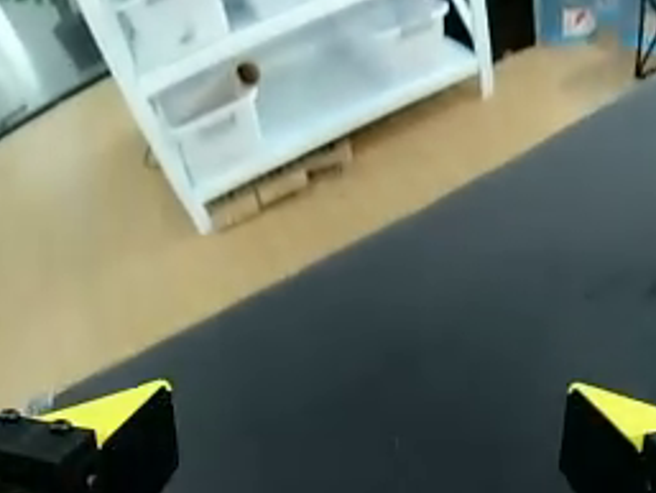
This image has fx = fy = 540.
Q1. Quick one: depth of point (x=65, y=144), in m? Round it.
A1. Around 2.4 meters.

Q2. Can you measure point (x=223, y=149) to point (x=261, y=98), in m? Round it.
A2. About 0.4 meters apart.

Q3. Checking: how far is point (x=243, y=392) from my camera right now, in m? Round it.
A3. About 0.4 meters.

